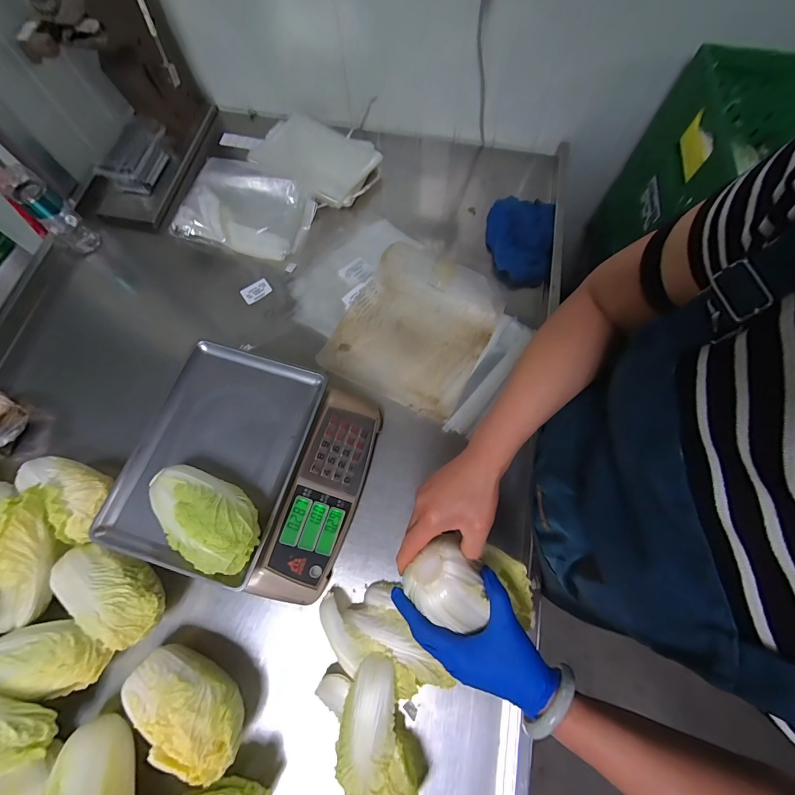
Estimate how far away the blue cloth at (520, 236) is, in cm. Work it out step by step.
Endpoints: (514, 196), (514, 287)
Actual size ≈ 19.2 cm
Size in pixels = 287 - 196 = 91 px
Focal length ≈ 360 px
Depth = focal length * actual size / size in pixels = 360 * 19.2 / 91 = 76.0 cm
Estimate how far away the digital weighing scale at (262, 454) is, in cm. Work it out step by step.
Endpoints: (140, 439), (355, 514)
Actual size ≈ 35.5 cm
Size in pixels = sqrt((355 - 140)^2 + (514 - 439)^2) = 228 px
Depth = focal length * actual size / size in pixels = 360 * 35.5 / 228 = 56.1 cm
